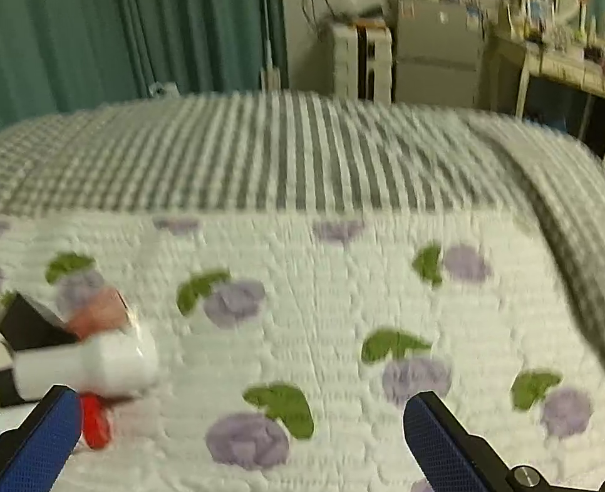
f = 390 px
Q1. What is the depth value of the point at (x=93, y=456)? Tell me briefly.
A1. About 7.3 inches.

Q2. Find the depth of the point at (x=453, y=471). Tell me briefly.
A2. About 3.0 inches from the camera.

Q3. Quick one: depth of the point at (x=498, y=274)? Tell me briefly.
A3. Its depth is about 11.9 inches.

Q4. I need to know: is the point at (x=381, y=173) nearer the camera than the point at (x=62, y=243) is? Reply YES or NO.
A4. NO.

